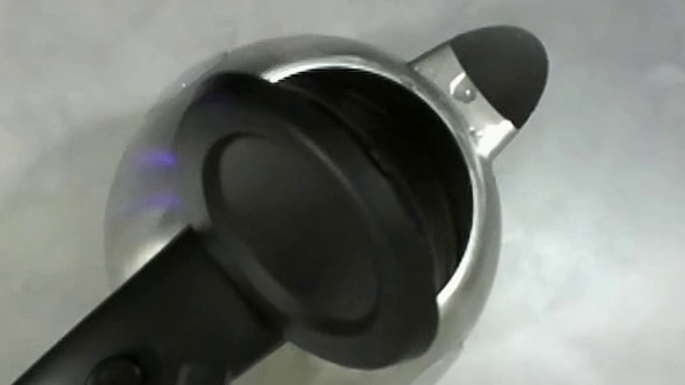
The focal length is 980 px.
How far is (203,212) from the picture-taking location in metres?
0.262

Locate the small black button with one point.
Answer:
(116, 381)

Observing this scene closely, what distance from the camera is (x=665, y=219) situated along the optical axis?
0.532 metres

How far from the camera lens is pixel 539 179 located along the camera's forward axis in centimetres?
52.5

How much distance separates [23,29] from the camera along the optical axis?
0.495 metres

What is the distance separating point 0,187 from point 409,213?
31.3cm

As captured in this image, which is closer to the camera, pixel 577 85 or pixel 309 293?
pixel 309 293

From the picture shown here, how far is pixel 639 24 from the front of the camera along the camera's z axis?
0.542 m

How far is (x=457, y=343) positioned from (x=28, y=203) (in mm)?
252

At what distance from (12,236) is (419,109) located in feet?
0.877

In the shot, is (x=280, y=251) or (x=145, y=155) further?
(x=145, y=155)

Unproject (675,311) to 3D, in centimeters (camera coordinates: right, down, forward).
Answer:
(17.9, 6.4, 52.8)

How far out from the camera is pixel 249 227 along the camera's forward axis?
257 mm

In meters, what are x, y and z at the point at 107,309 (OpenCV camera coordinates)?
(-0.066, 0.033, 0.270)

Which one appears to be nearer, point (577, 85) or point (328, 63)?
point (328, 63)

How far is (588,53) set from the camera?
1.759ft

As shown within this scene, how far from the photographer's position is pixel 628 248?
1.732 feet

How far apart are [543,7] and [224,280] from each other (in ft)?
1.070
